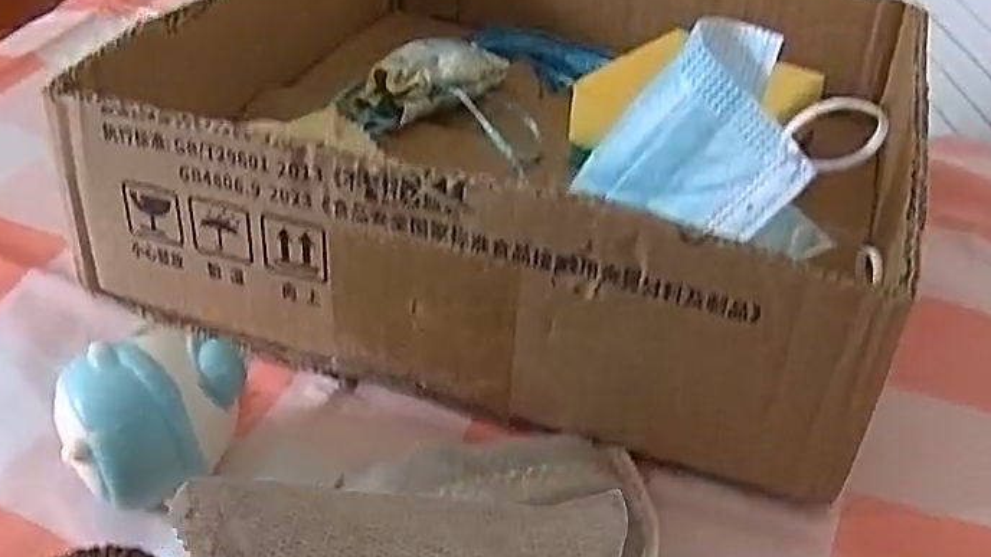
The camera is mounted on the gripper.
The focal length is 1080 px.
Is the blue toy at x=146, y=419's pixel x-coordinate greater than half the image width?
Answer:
no
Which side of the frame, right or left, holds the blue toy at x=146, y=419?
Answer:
left
